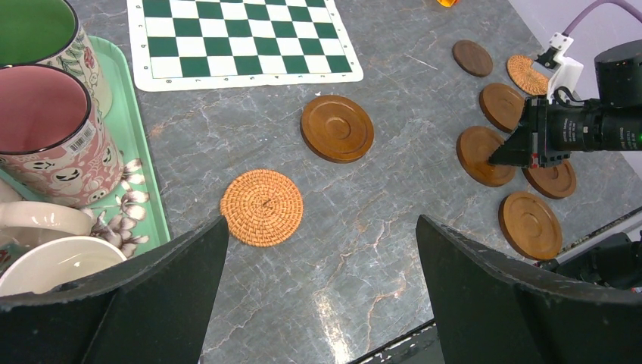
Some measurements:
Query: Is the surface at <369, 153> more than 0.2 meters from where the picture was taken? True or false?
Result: true
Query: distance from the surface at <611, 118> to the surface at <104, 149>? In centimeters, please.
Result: I get 54.5 centimeters.
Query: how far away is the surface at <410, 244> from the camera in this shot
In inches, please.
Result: 17.3 inches from the camera.
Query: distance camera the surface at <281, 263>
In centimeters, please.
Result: It's about 38.1 centimeters away.
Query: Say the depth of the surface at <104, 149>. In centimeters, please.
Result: 30.4 centimeters or so.
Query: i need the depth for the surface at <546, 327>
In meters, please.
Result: It's 0.063 meters away.
